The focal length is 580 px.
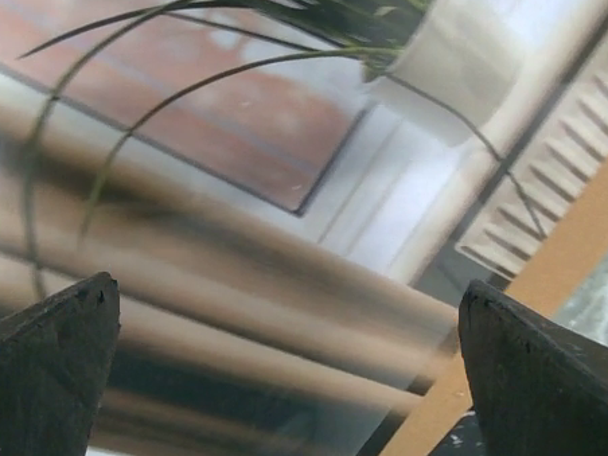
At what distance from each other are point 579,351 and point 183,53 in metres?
0.127

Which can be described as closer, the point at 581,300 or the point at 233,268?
the point at 233,268

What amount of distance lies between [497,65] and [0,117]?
0.515 feet

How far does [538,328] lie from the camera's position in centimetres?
10.4

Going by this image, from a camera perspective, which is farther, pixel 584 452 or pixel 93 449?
pixel 93 449

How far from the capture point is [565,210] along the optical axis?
241 millimetres

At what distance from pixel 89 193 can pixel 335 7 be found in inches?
3.64

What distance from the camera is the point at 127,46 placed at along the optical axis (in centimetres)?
15.9

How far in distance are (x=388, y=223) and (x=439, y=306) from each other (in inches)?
1.97

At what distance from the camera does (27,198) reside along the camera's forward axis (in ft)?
0.555

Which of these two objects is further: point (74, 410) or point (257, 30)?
point (257, 30)

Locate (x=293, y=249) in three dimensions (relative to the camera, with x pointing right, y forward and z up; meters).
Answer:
(-0.003, 0.207, -0.008)

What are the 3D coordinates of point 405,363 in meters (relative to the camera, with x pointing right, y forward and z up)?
(0.044, 0.251, -0.058)

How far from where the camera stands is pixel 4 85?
6.05 inches

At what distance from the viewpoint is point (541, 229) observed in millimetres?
241

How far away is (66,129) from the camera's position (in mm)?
164

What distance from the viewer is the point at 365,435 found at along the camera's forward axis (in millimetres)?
262

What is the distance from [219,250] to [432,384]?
125 mm

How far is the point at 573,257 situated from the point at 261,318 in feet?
0.469

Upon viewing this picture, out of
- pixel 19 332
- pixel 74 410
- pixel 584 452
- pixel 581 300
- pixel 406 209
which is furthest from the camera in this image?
pixel 581 300

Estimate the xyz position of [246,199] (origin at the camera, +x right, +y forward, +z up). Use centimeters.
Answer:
(-1.9, 19.2, 0.9)

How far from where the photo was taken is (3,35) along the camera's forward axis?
0.486 feet

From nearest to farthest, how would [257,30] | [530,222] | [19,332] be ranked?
[19,332]
[257,30]
[530,222]
